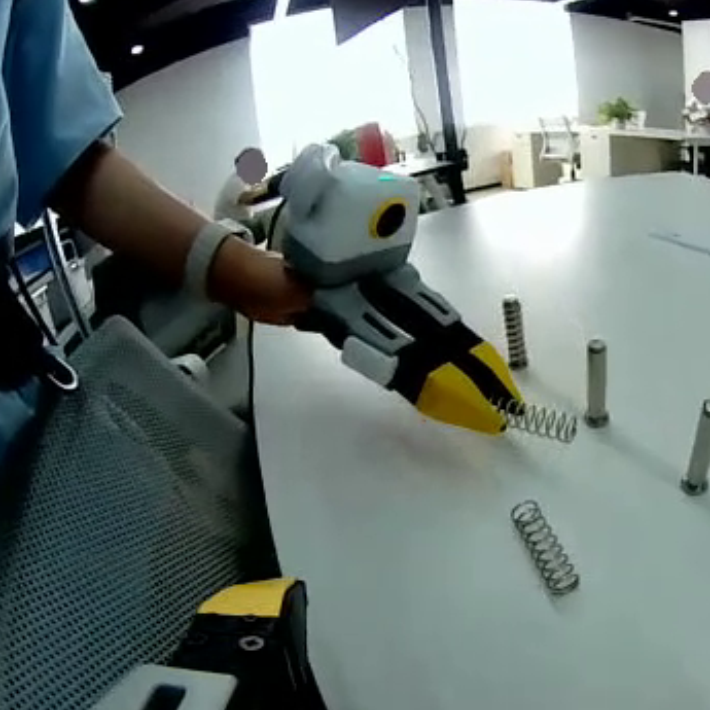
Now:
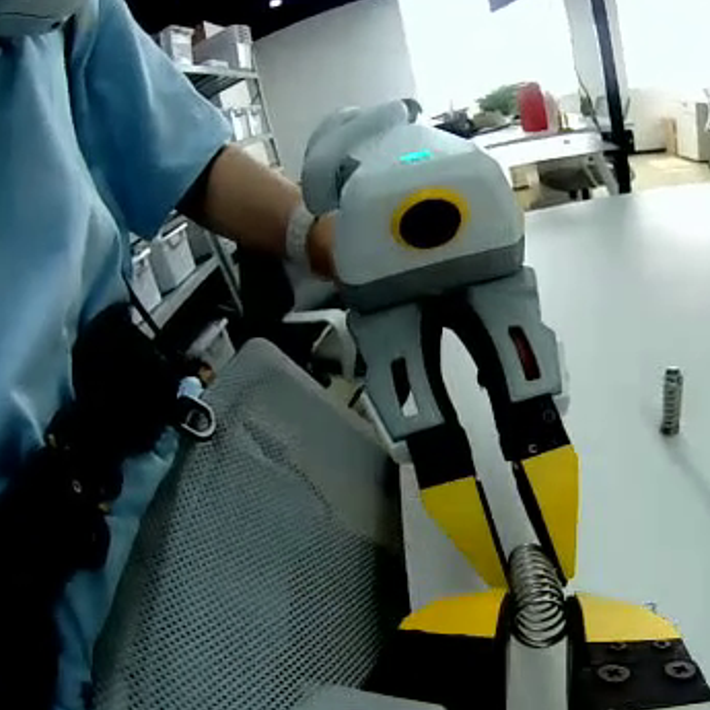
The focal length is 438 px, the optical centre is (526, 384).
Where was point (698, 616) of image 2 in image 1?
[589, 511]
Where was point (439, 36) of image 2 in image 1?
[285, 82]
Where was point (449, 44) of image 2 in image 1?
[295, 90]
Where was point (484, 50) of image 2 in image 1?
[328, 95]
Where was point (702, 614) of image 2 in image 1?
[593, 509]
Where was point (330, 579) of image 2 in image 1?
[196, 550]
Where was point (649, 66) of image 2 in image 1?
[485, 103]
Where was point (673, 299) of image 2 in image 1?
[511, 272]
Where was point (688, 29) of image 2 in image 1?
[526, 61]
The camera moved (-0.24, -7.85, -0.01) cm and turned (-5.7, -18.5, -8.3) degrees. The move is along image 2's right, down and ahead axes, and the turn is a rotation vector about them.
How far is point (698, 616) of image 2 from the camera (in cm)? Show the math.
Same point in image 1: (589, 511)
Lens distortion: too large to triangulate
Depth ≈ 21.6 cm
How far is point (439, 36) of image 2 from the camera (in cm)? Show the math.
Same point in image 1: (285, 82)
Lens distortion: too large to triangulate
Depth ≈ 314.2 cm
